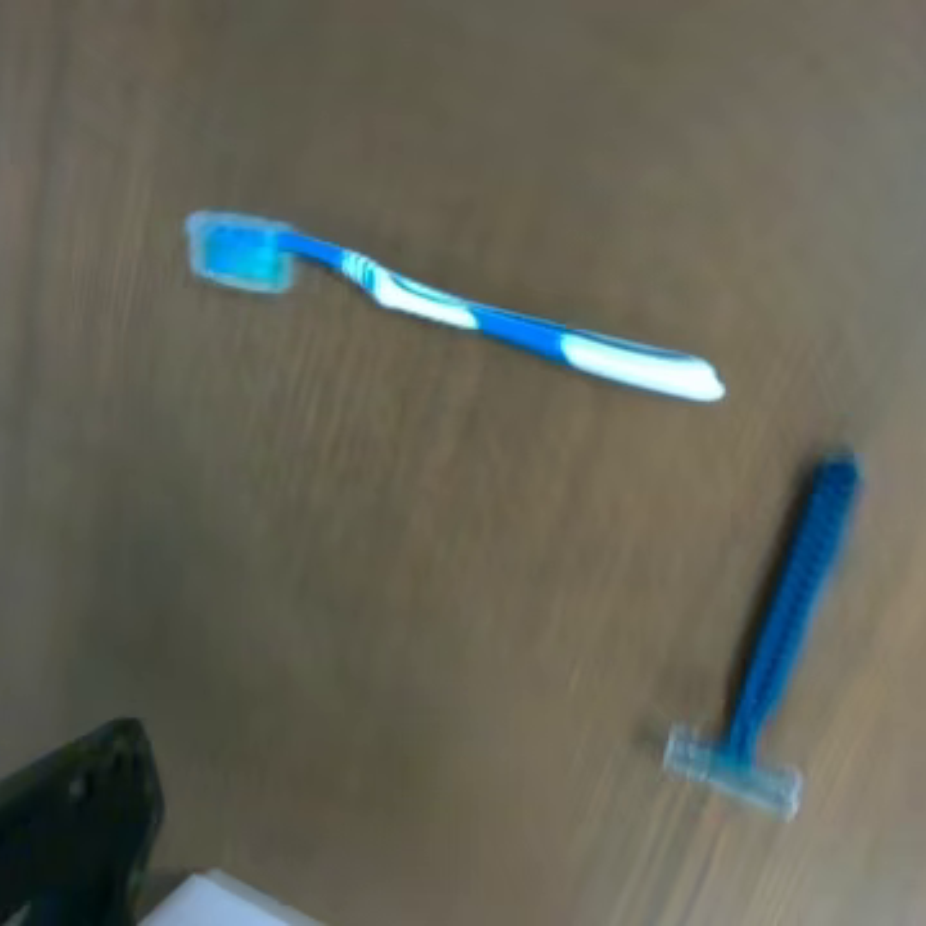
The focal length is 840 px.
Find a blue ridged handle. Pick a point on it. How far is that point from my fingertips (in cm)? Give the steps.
Where the fingertips would meet: pixel (556, 766), depth ≈ 9.5 cm
Blue ridged handle: pixel (832, 500), depth ≈ 26.0 cm
Forward = object depth - fingertip depth = 26.0 - 9.5 = 16.5 cm
Right of the fingertips ≈ 8.5 cm
Down from the fingertips ≈ -2.2 cm
Straight-line distance = sqrt(forward^2 + right^2 + down^2) = sqrt(16.5^2 + 8.5^2 + (-2.2)^2) = 18.7 cm
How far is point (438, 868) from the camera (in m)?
0.321
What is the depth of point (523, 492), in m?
0.289
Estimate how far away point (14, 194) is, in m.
0.326
